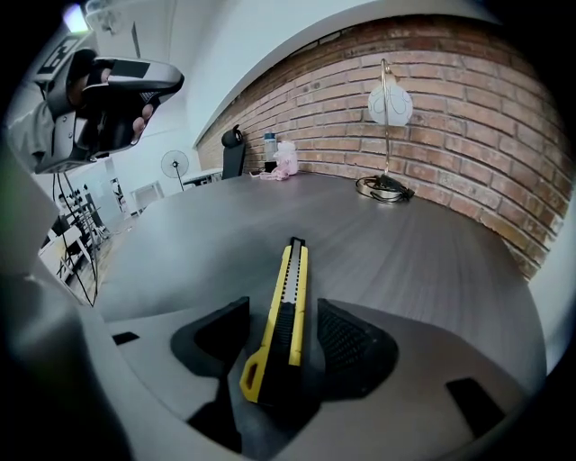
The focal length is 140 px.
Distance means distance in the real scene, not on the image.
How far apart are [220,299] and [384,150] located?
0.618 m

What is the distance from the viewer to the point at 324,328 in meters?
0.078

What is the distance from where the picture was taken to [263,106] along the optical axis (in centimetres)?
74.4

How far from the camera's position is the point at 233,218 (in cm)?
26.5

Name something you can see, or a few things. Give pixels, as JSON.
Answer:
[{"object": "knife", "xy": [289, 296]}]

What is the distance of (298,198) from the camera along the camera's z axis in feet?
1.128

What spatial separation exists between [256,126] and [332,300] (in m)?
1.191

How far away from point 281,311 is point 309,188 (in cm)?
39.4

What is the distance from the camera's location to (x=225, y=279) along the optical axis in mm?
136

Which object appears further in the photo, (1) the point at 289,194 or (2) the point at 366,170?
(2) the point at 366,170

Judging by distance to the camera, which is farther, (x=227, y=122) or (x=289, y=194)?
(x=227, y=122)

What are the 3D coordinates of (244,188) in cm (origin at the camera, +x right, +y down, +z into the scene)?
(-15.1, -16.0, 47.9)

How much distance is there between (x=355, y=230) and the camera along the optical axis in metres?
0.204

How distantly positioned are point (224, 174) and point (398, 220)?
56.61 inches

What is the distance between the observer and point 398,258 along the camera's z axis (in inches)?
5.66

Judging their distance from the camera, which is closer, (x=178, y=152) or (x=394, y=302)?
(x=394, y=302)

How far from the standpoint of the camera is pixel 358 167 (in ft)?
1.616

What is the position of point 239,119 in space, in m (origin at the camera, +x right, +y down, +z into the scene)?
(-0.421, -1.047, 1.017)
